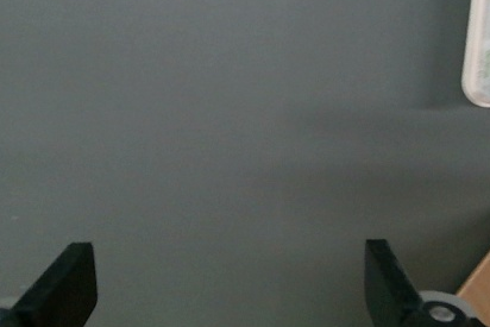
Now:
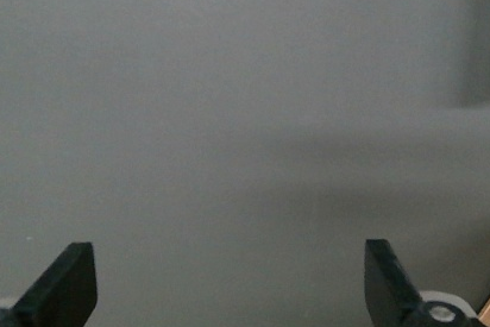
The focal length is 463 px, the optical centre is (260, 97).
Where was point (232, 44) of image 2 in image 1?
[198, 41]
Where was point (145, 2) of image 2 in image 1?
[115, 0]
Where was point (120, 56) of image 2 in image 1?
[93, 51]
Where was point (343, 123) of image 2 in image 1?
[306, 120]
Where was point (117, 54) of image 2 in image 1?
[90, 48]
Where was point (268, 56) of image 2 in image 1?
[232, 53]
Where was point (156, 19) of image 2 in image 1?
[125, 16]
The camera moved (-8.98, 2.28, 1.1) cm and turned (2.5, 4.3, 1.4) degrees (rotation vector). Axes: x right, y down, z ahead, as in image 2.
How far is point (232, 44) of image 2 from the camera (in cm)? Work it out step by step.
Same point in image 1: (198, 41)
Lens distortion: small
With the camera's turn undone = (198, 41) rotated by (-2.5, -4.3, -1.4) degrees = (161, 63)
Parallax in x = 161 − 232 = -71 px
Pixels from centre = 161 − 260 = -99 px
Depth = (focal length × move right − pixels from centre × move ahead) ÷ parallax = (463 × (-8.98) − (-99) × 1.1) ÷ (-71) = (-4157.74 − (-108.9)) ÷ (-71) = -4048.84 ÷ (-71) = 57.0 cm
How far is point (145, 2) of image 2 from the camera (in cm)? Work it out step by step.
Same point in image 1: (115, 0)
Lens distortion: small
With the camera's turn undone = (115, 0) rotated by (-2.5, -4.3, -1.4) degrees = (75, 23)
Parallax in x = 75 − 145 = -70 px
Pixels from centre = 75 − 260 = -185 px
Depth = (focal length × move right − pixels from centre × move ahead) ÷ parallax = (463 × (-8.98) − (-185) × 1.1) ÷ (-70) = (-4157.74 − (-203.5)) ÷ (-70) = -3954.24 ÷ (-70) = 56.5 cm
